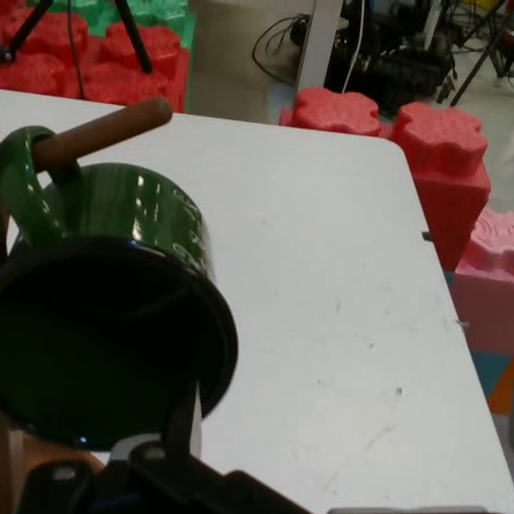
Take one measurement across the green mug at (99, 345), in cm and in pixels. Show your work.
Real size ≈ 10.6 cm
Edge pixels: (82, 447), (132, 165)
Size in the image = √((132 − 82)² + (447 − 165)²) = 286 px
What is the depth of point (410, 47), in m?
2.073
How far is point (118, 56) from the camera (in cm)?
105.2
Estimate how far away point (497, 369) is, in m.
1.189
